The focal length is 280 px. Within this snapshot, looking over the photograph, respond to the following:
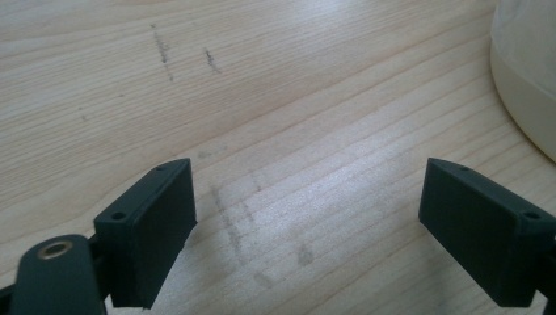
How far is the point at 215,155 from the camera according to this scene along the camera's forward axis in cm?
12.1

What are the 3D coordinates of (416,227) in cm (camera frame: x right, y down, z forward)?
(5.3, 2.7, 10.8)

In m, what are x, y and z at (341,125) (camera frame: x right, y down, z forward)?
(0.029, -0.014, 0.127)

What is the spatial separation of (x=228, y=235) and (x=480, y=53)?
0.154m

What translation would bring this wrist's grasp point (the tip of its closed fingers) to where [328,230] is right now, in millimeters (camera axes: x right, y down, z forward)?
(9, 21, -5)

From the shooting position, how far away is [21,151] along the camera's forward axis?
0.122 meters

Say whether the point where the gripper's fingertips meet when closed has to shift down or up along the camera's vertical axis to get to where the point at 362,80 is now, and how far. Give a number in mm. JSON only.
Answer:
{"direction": "up", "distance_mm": 44}

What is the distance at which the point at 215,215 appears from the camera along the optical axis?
0.110 metres

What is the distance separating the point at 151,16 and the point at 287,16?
7.5cm

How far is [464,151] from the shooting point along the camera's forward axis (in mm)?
122

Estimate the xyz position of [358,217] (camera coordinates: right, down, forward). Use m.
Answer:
(0.032, 0.023, 0.110)

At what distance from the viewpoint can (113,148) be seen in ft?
0.401

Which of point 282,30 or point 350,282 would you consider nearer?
point 350,282

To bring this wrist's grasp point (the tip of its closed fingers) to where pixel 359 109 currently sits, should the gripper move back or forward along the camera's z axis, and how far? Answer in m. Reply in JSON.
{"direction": "forward", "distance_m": 0.018}

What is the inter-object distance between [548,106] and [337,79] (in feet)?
0.282

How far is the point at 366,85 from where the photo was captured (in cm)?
13.6

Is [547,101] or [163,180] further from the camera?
[547,101]

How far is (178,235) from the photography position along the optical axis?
0.271 feet

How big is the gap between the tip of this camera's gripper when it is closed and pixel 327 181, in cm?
1.1

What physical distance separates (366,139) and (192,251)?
0.277 feet

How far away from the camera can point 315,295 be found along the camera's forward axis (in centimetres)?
9.9

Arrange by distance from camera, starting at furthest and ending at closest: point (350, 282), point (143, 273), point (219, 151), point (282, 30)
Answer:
point (282, 30)
point (219, 151)
point (350, 282)
point (143, 273)

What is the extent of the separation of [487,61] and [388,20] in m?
0.054

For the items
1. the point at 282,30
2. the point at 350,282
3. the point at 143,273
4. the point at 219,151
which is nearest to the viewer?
the point at 143,273

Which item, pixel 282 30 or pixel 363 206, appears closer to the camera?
pixel 363 206

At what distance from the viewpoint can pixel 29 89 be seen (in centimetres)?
13.5

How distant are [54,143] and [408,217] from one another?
0.152 metres
